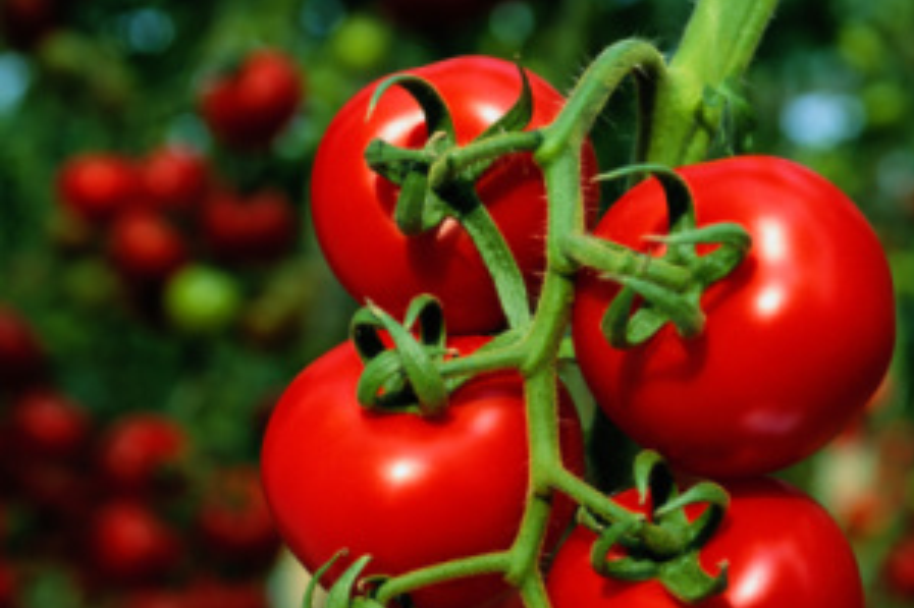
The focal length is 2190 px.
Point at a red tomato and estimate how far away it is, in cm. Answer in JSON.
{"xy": [401, 475], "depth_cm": 45.9}
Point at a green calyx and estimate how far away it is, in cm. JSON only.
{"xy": [664, 270], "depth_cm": 42.6}
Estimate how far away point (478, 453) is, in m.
0.459
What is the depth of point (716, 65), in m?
0.478
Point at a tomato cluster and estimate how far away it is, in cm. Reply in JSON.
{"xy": [588, 600], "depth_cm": 45.6}
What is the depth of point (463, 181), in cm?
45.0
